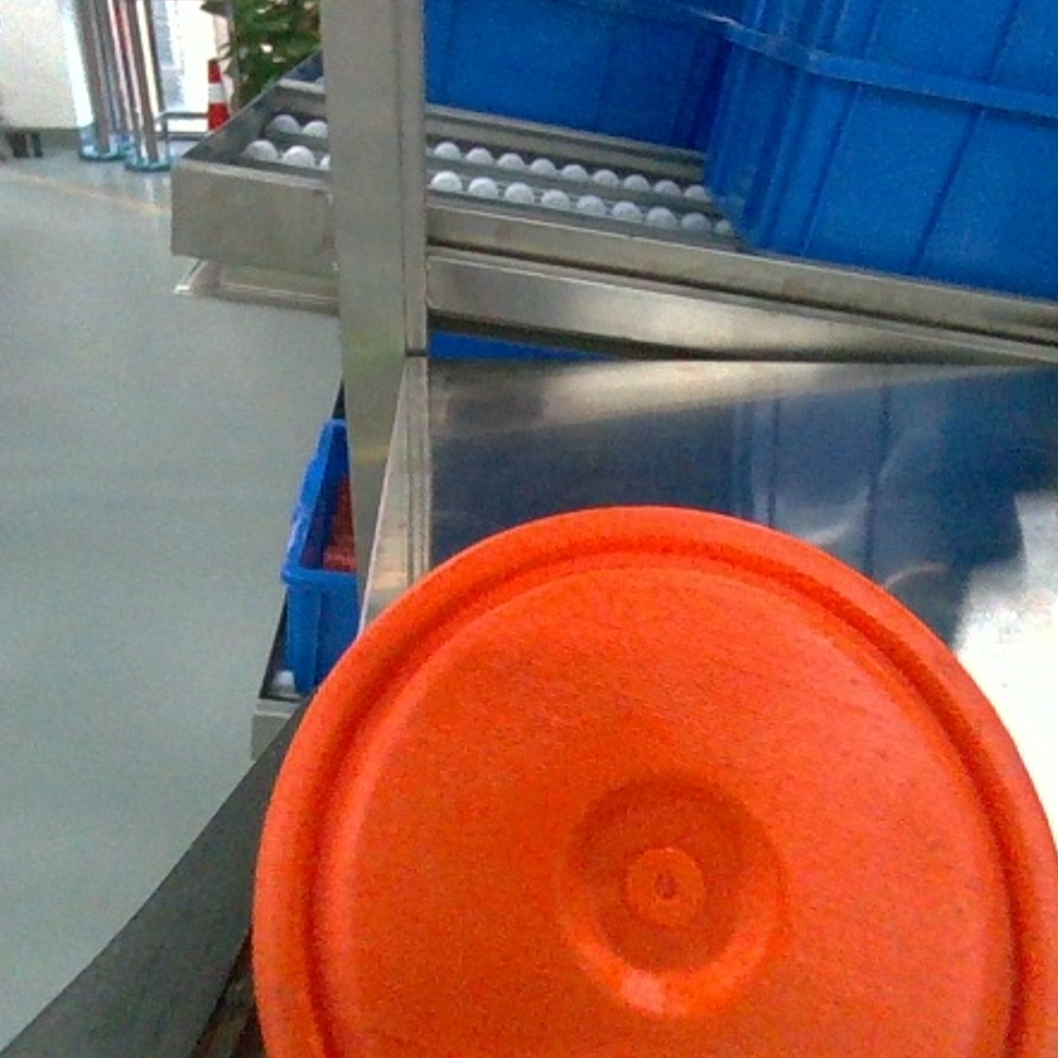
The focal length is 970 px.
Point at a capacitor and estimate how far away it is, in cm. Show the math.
Location: (669, 824)
Endpoints: (278, 783), (1030, 783)
Apparent span = 1030 − 278 = 752 px
True span ≈ 5.0 cm
Distance = focal length × true span ÷ apparent span = 970 × 5.0 ÷ 752 = 6.4 cm
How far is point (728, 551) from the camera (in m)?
0.07
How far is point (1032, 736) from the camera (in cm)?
39.6
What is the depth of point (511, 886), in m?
0.06
